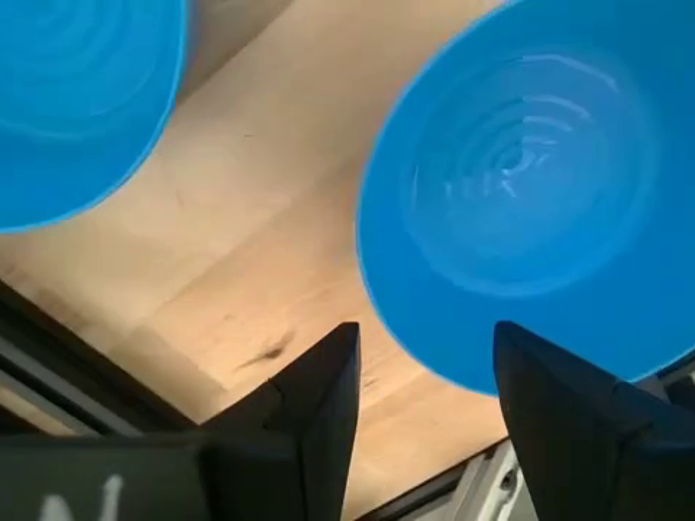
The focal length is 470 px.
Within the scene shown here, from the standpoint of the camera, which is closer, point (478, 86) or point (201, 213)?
point (478, 86)

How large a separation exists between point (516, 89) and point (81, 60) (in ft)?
0.431

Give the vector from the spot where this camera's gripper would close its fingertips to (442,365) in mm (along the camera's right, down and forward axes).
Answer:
(11, 14, 41)

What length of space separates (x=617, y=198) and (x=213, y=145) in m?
0.140

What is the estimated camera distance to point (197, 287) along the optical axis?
0.181 metres

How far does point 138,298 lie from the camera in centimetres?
18.4

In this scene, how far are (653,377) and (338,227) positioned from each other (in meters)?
0.152

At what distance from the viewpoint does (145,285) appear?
0.594ft

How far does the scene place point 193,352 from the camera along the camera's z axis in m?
0.195

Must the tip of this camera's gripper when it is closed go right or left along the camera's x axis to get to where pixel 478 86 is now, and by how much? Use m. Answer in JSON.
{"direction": "right", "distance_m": 0.021}

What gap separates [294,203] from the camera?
0.541 feet

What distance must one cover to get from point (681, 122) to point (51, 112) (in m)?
0.198

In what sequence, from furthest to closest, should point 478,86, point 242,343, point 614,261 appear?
point 242,343 > point 614,261 > point 478,86

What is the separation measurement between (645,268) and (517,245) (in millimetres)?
45

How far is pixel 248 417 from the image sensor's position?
0.210 ft

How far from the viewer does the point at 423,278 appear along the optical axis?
0.165 metres

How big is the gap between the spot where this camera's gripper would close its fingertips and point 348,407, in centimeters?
2.9

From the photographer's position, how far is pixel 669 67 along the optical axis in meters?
0.130

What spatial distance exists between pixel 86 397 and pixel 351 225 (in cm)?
11.9

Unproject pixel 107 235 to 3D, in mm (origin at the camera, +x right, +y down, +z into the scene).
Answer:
(-84, -9, 171)

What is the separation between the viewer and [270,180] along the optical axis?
16.1cm

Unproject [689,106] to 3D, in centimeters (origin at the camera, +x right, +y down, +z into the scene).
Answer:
(10.6, -4.8, 13.5)

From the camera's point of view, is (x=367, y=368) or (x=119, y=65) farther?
(x=367, y=368)

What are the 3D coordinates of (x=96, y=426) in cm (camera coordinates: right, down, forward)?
(-9.7, 6.4, 18.9)

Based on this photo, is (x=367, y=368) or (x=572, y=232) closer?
(x=572, y=232)

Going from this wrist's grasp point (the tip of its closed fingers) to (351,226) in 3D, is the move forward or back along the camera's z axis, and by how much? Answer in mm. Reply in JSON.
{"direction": "forward", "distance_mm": 60}

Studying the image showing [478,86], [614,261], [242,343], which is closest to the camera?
[478,86]
